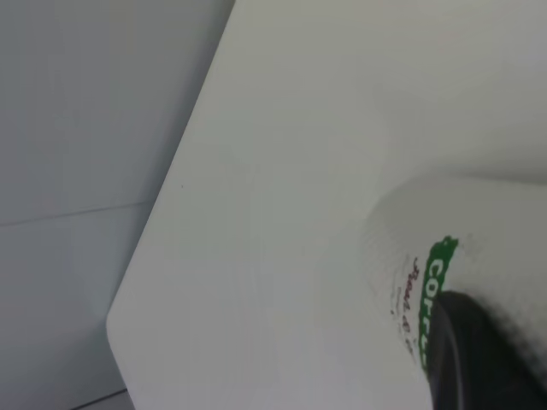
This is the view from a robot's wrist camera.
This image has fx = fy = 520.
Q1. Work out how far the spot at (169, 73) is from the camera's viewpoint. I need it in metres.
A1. The depth is 0.397 m.

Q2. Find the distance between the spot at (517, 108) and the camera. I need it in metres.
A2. 0.194 m or so.

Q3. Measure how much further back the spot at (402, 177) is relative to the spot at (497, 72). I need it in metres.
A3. My estimate is 0.041 m.

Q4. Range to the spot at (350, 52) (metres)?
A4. I'd estimate 0.252 m.

